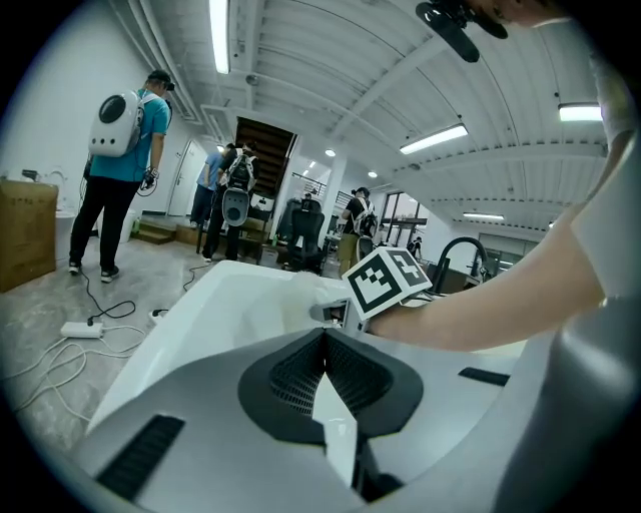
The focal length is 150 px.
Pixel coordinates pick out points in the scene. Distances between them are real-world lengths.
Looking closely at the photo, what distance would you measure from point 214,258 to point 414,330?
2351 millimetres

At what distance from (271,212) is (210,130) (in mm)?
2662

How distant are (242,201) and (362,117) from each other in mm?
2360

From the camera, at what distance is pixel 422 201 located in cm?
403.0

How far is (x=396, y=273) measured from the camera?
0.537 ft

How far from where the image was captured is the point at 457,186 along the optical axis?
281.1cm

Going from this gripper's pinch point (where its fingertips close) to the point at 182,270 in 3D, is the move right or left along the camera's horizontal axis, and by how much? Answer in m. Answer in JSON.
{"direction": "left", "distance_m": 1.451}

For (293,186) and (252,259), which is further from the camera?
(293,186)

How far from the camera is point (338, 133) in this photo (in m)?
2.389

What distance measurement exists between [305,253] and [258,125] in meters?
2.931

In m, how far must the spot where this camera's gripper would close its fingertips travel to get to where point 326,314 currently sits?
0.142

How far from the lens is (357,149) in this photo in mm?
2903

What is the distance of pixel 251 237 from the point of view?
8.505 ft

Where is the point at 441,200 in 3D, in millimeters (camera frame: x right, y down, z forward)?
(3672, -1679, 3838)

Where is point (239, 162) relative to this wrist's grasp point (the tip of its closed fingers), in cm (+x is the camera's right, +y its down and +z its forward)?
(-96.7, -112.9, 136.8)

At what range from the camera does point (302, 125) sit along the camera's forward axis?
2.328 meters

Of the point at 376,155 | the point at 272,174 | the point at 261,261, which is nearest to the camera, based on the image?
the point at 261,261

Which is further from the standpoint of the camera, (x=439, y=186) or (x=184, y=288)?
(x=439, y=186)

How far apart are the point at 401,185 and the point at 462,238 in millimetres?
3909

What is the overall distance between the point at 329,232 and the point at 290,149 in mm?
2187

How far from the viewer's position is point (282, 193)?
9.305ft

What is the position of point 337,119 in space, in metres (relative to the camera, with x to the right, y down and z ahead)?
(0.265, -2.448, 2.193)

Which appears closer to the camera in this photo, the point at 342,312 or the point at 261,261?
the point at 342,312

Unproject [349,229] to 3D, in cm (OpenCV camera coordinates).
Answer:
(43.4, -41.0, 242.2)

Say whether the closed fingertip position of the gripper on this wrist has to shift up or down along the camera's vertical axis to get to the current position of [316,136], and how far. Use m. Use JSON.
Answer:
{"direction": "up", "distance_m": 2.376}

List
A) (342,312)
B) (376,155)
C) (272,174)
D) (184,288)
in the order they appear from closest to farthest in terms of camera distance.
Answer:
(342,312), (184,288), (376,155), (272,174)

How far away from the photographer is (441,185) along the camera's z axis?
3111 millimetres
